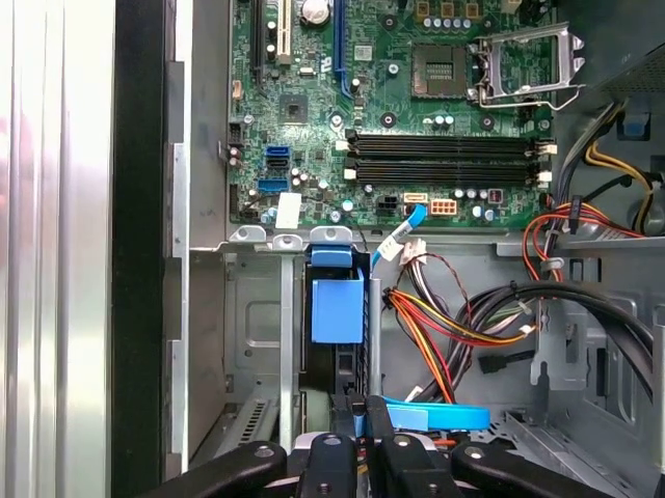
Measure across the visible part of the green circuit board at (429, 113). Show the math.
True size ≈ 24.1 cm
Edge pixels: (230, 112), (550, 114)
Size in the image = √((550 − 230)² + (114 − 112)²) = 320 px
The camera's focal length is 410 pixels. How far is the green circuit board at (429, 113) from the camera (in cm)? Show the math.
Depth = focal length × true size / size in the image = 410 × 24.1 / 320 = 30.9 cm
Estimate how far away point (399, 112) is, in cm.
30.8
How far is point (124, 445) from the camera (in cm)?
15.2
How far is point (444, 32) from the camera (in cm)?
30.7
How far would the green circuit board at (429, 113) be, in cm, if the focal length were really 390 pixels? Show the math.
Depth = focal length × true size / size in the image = 390 × 24.1 / 320 = 29.4 cm
